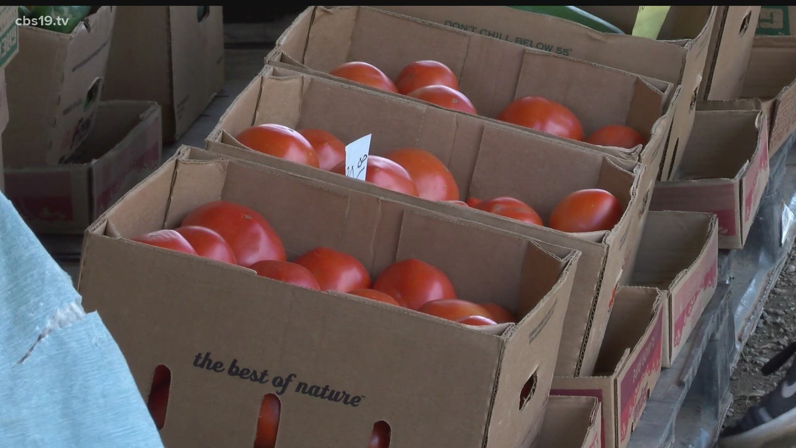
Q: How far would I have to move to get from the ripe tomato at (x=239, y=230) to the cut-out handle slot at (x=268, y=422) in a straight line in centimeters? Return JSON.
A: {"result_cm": 20.2}
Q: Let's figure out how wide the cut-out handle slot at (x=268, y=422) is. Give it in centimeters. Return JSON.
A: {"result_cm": 1.8}
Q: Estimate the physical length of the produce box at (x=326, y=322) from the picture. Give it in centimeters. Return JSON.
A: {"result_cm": 38.5}
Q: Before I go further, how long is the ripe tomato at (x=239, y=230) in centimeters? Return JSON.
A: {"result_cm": 9.0}
